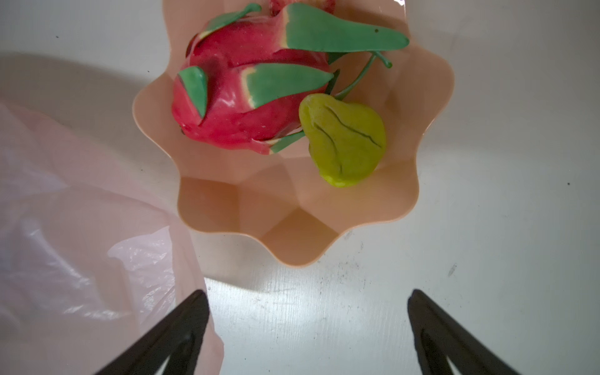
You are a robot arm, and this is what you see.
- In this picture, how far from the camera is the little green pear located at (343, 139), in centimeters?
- Approximately 15.4cm.
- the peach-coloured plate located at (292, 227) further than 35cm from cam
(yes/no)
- No.
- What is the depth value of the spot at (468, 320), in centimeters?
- Approximately 22.9cm.
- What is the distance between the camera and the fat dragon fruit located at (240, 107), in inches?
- Approximately 5.4in.
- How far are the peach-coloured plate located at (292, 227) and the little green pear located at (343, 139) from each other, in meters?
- Approximately 0.089m.
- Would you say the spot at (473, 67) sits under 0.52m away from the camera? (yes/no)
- Yes.
